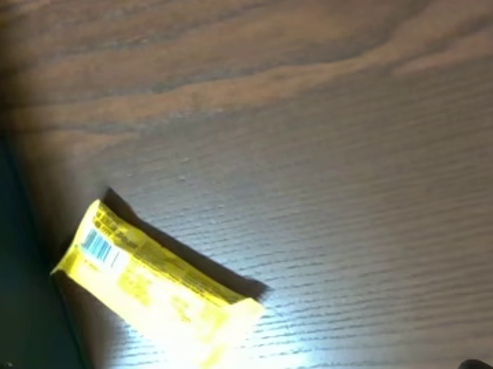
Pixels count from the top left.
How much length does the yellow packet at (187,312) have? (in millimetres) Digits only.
115
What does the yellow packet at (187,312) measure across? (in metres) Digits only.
0.051
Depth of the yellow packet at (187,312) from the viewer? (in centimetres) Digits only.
25.7
